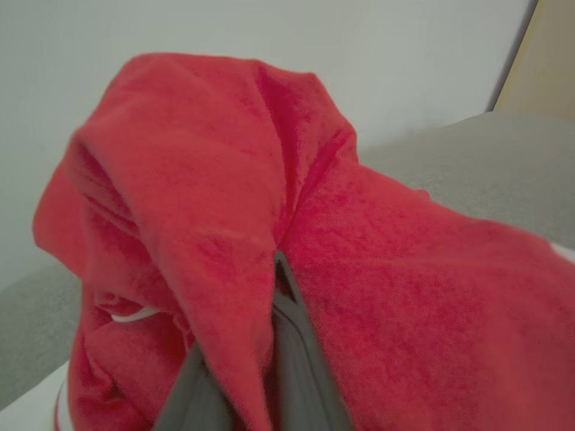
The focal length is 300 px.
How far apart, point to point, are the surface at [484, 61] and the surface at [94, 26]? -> 81.3 cm.
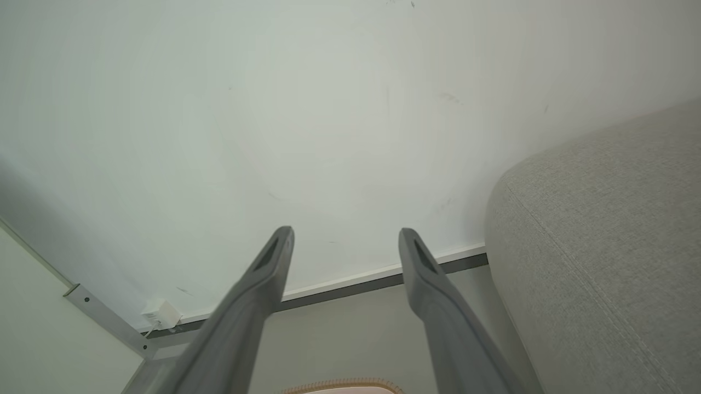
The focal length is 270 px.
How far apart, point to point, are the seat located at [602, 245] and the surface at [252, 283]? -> 31.4 cm.
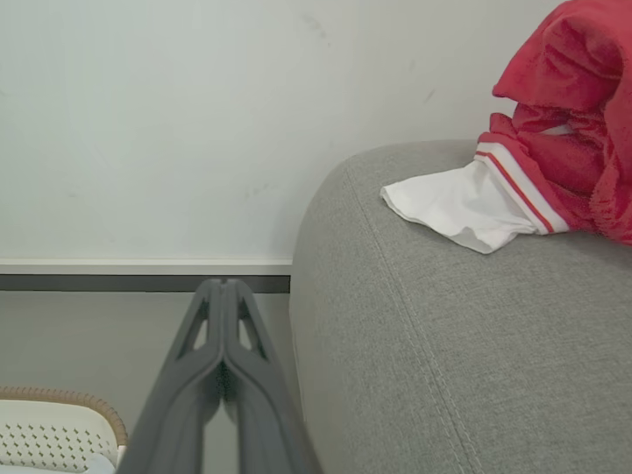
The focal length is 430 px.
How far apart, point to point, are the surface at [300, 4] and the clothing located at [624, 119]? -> 37.3 cm.
